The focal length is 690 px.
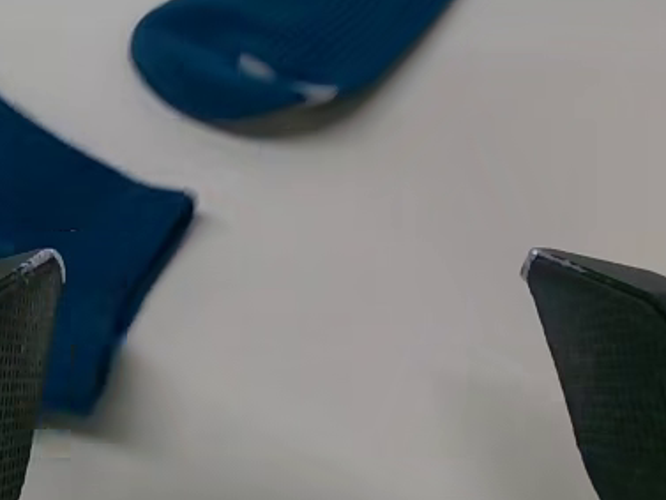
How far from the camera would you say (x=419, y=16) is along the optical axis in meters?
0.24

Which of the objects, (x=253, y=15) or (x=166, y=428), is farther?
(x=253, y=15)

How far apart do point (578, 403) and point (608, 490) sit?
0.036 ft

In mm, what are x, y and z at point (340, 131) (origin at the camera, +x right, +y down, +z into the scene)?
(2, -35, 203)

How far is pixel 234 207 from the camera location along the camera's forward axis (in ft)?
0.59

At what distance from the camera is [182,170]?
0.616 feet

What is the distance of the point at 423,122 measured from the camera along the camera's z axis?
20.9cm

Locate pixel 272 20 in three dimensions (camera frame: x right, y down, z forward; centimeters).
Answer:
(-2.0, -7.5, 22.3)

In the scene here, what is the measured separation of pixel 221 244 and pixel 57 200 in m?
0.04

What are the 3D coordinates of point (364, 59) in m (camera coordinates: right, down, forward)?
(0.010, -0.060, 0.217)

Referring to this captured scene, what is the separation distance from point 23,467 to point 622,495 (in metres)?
0.07

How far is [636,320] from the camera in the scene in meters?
0.08

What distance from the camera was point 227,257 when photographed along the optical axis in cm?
17.1

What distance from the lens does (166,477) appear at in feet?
0.43

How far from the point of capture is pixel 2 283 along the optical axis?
7.8cm

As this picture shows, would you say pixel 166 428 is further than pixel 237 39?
No

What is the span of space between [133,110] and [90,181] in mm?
34

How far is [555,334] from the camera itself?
10.1 centimetres

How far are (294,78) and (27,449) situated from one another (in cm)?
14.3

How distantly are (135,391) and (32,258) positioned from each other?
0.201 ft
